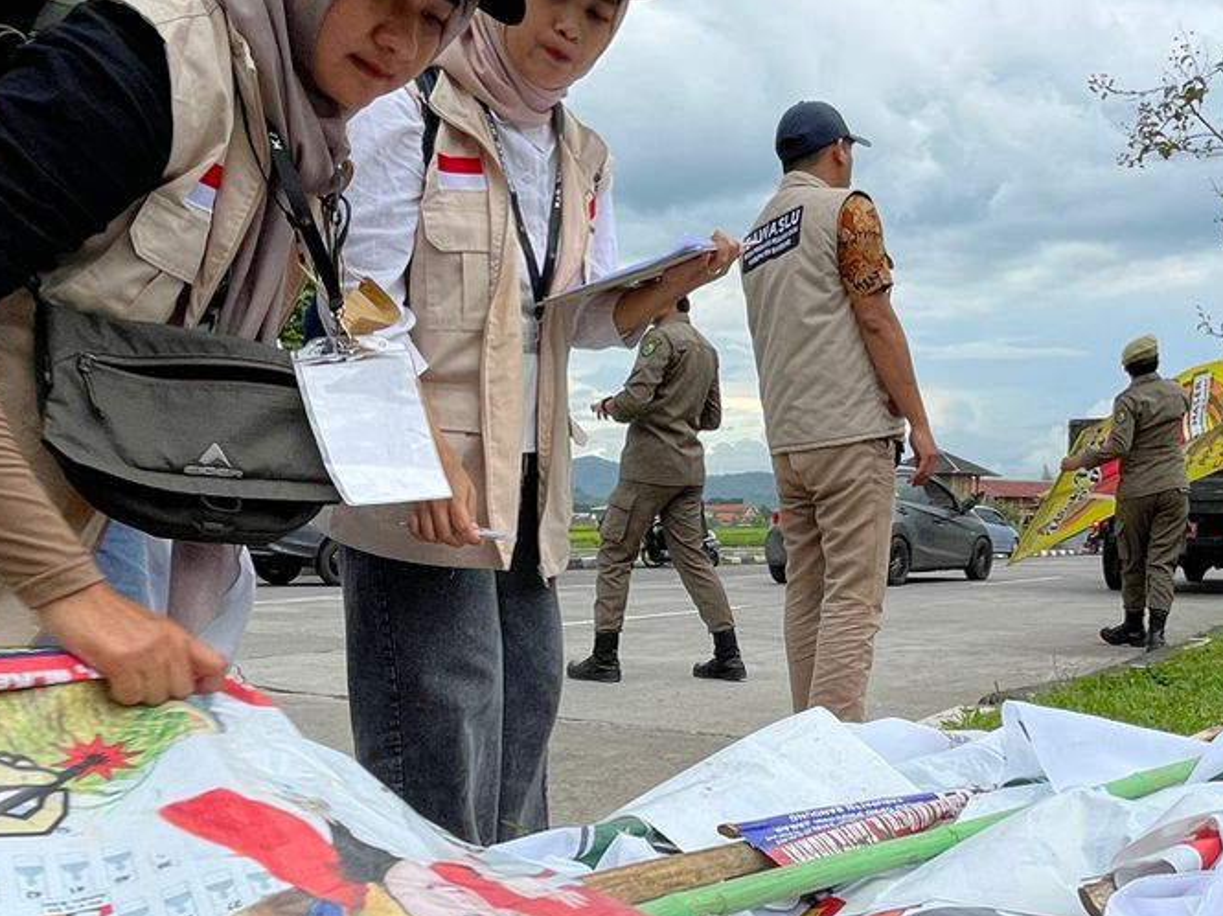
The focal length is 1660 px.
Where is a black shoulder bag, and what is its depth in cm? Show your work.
Location: (173, 381)
Opposite edges: (45, 4), (232, 539)
Size in pixels = sqrt((232 - 45)^2 + (539 - 4)^2) = 567 px
True size: about 58.5 cm
Depth = focal length * true size / size in pixels = 1660 * 58.5 / 567 = 171.3 cm
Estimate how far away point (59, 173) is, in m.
1.55
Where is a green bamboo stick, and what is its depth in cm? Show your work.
Location: (874, 858)
Opposite edges: (644, 911), (1198, 769)
Size in pixels = sqrt((1198 - 644)^2 + (911 - 769)^2) = 572 px
True size: about 72.6 cm
Depth = focal length * true size / size in pixels = 1660 * 72.6 / 572 = 210.7 cm
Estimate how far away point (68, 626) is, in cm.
161.6
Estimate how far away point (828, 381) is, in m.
3.91
